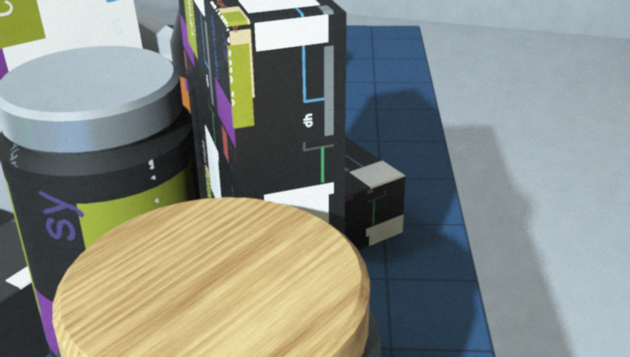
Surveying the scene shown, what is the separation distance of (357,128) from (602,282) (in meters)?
1.107

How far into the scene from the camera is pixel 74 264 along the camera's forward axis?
176mm

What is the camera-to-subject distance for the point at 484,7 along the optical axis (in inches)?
108.38

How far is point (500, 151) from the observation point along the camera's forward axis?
6.393 ft

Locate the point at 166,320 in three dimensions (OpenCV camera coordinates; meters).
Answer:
(-0.032, 0.030, 0.158)

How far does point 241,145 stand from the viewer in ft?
0.682

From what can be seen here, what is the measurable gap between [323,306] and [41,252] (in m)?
0.137

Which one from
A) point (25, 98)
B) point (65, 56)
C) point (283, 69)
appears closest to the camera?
point (283, 69)

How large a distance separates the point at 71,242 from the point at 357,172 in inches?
7.56

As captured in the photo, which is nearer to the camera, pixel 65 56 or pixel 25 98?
pixel 25 98

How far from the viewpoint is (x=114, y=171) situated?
240 millimetres

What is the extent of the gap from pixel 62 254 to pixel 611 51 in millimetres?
2583

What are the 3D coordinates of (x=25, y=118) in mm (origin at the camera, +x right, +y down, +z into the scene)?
(-90, -19, 233)

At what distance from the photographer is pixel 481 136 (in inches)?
79.61

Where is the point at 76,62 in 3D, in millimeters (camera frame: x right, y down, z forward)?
(-85, -42, 267)

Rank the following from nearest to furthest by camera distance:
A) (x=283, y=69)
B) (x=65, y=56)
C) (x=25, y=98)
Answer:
(x=283, y=69) → (x=25, y=98) → (x=65, y=56)

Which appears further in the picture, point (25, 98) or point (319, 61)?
point (25, 98)

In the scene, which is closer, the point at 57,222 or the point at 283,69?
the point at 283,69

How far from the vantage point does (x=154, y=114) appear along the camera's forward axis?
24.4cm

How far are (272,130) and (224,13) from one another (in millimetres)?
35

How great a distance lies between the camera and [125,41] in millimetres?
470

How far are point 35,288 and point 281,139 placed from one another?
12.7 centimetres

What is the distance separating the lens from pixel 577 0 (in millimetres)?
2642
